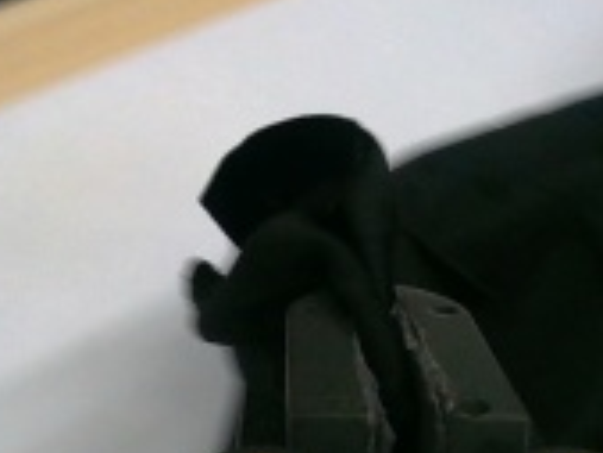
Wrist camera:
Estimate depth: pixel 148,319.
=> 0.249 m
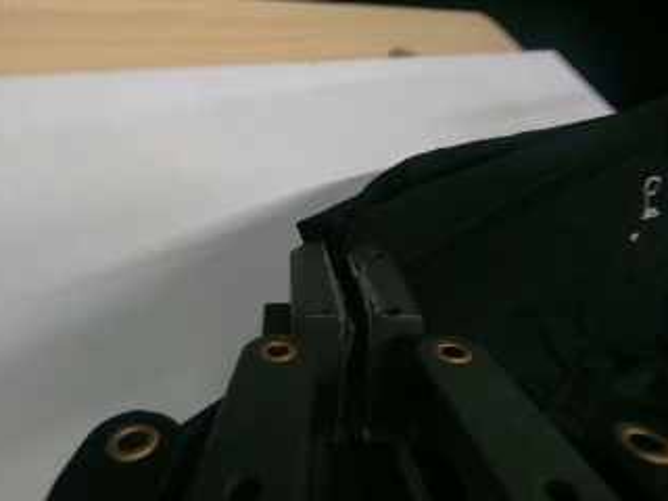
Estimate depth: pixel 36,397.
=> 0.130 m
